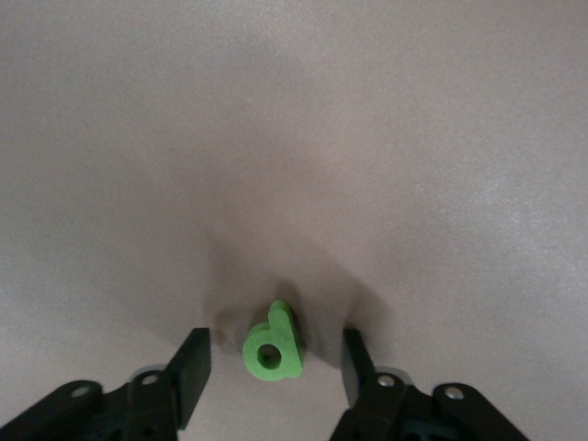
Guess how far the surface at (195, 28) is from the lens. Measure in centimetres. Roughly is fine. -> Around 13 centimetres.
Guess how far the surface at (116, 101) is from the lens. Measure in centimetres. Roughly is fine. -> Around 14 centimetres.
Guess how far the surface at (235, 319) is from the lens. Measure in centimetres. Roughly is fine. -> Around 15 centimetres.
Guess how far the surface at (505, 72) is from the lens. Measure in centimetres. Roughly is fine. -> Around 12 centimetres.
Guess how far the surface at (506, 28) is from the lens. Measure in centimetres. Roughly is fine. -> Around 12 centimetres.
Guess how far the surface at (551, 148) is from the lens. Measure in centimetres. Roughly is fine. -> Around 13 centimetres.
